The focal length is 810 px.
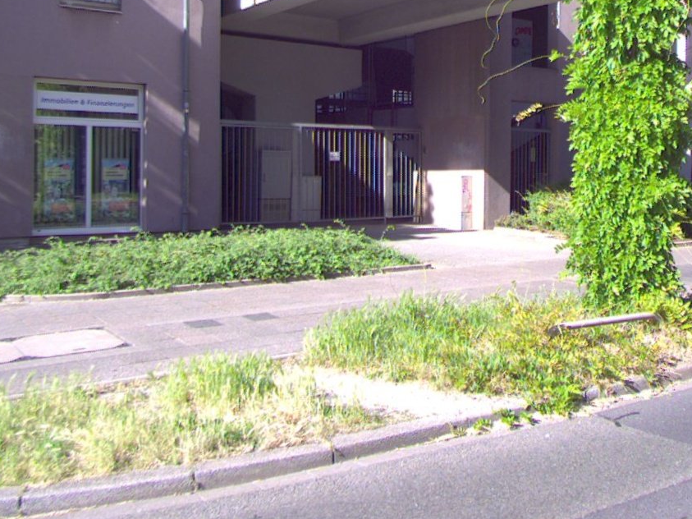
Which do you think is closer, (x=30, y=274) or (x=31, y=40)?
(x=30, y=274)

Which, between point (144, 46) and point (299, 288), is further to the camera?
point (144, 46)

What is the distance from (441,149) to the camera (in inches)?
723

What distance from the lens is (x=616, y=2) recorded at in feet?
23.3

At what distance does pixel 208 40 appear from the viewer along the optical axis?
15565mm

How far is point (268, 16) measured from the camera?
18416mm

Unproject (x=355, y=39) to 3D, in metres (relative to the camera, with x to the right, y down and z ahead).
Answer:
(0.26, -5.16, 19.50)

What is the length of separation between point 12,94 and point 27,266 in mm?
5307

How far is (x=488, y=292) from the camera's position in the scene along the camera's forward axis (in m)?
9.32

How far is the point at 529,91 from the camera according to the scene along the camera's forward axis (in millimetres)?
17655

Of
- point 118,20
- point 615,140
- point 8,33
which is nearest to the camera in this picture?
point 615,140

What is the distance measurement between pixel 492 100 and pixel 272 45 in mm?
5254

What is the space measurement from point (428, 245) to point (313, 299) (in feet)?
17.3

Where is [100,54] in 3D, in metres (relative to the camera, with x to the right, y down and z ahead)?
(-4.31, -3.50, 14.54)

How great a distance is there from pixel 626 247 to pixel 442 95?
1129cm

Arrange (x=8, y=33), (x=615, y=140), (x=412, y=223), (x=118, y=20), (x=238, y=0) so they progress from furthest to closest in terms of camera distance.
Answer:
(x=412, y=223) → (x=238, y=0) → (x=118, y=20) → (x=8, y=33) → (x=615, y=140)

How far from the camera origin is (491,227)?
1726 centimetres

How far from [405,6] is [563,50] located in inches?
398

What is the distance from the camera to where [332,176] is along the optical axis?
2165cm

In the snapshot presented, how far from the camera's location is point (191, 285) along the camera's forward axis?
9492 millimetres

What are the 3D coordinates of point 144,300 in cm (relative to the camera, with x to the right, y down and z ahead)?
(-204, 39, 867)

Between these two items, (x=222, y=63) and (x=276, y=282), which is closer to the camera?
(x=276, y=282)

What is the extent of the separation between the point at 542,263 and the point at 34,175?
896 cm
